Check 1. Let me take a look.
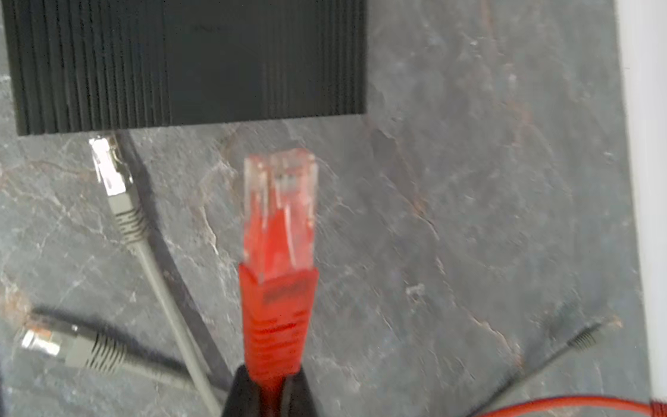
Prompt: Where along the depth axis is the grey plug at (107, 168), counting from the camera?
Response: About 5.8 inches from the camera.

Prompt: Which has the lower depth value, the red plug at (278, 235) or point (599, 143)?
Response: It looks like the red plug at (278, 235) is nearer.

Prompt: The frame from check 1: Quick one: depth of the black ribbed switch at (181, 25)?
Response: Estimated at 5.3 inches.

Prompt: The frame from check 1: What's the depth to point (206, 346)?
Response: Looks like 7.9 inches.

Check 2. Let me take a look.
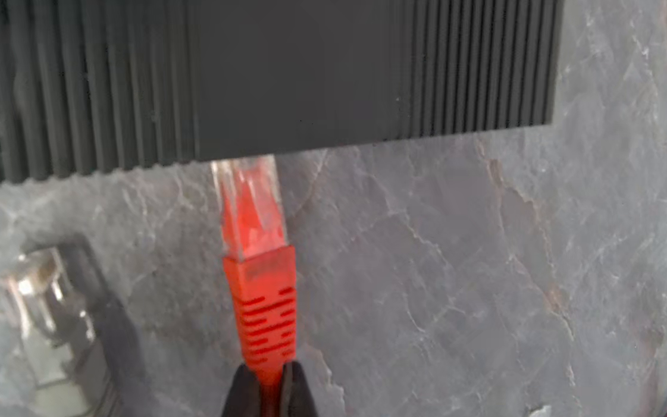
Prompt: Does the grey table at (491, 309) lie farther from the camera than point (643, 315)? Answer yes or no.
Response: no

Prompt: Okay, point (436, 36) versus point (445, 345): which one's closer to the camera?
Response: Point (436, 36) is the nearer one.

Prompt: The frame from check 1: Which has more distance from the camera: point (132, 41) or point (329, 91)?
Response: Probably point (329, 91).

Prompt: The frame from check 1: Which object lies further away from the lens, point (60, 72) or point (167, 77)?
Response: That's point (167, 77).

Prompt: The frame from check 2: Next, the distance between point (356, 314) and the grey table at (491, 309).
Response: Straight line: 2.3 inches.

